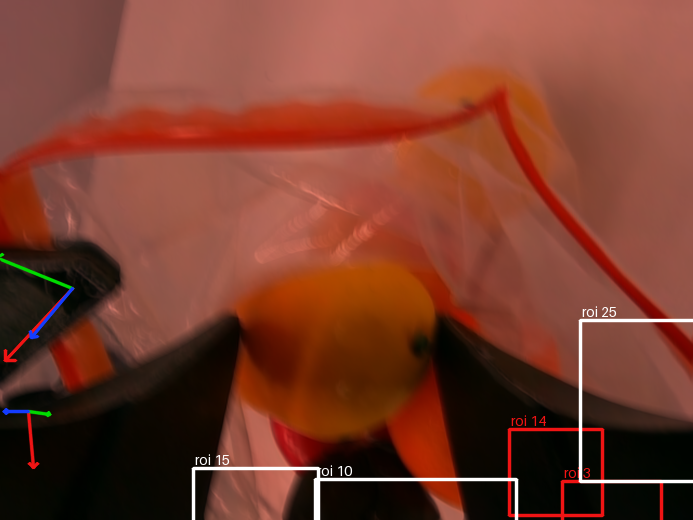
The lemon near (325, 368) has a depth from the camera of 12.4 cm.
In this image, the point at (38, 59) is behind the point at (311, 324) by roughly 36.7 cm.
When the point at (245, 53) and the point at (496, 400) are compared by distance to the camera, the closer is the point at (496, 400).
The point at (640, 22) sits 18.7 cm from the camera.
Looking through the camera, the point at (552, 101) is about 20.8 cm away.
